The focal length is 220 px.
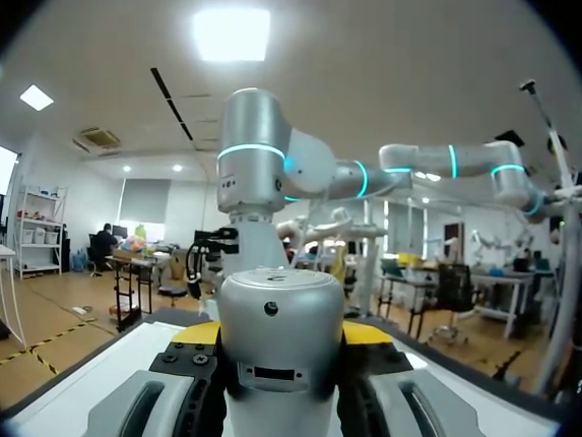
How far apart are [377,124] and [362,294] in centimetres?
217.3

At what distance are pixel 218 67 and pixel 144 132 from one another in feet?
6.498

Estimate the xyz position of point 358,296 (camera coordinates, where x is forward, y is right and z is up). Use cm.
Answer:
(206.9, 70.5, -80.3)

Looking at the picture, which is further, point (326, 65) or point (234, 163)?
point (326, 65)

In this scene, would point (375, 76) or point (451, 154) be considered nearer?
point (451, 154)

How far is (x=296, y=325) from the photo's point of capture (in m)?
0.066

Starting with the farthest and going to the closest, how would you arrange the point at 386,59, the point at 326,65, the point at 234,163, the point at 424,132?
the point at 424,132
the point at 326,65
the point at 386,59
the point at 234,163

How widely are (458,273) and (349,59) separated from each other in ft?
8.171

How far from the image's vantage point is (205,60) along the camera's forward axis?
155.2 cm

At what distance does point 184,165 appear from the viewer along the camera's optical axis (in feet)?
12.947

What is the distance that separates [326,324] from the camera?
0.229 feet

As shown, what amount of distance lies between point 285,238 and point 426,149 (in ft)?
3.879

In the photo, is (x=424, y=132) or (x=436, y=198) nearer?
(x=424, y=132)

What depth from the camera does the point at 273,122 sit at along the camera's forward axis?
11.47 inches

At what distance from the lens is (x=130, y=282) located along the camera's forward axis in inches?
59.81

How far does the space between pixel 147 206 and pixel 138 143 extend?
162.1cm

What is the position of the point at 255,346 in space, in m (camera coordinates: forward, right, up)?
(0.065, -0.012, -0.044)

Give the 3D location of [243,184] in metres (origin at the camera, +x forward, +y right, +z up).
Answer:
(0.267, -0.060, 0.044)

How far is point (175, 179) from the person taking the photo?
4384 millimetres

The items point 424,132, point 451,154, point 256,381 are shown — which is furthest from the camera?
point 424,132

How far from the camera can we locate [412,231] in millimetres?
4389

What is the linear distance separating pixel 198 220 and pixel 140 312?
2713 mm

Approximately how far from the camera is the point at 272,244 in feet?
0.892
